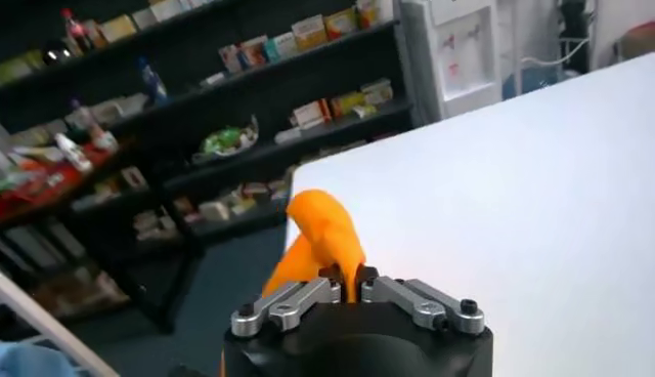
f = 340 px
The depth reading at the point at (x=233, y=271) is 1.76 metres.
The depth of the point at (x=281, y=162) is 2.00 metres.
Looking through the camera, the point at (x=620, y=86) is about 0.51 metres away.
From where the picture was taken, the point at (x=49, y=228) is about 1.99 metres away.
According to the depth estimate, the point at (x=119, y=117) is 1.65 metres from the camera.
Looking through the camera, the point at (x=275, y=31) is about 1.66 metres away.
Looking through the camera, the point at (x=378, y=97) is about 1.72 metres away.
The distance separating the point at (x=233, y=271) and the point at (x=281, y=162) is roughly 0.68 metres.
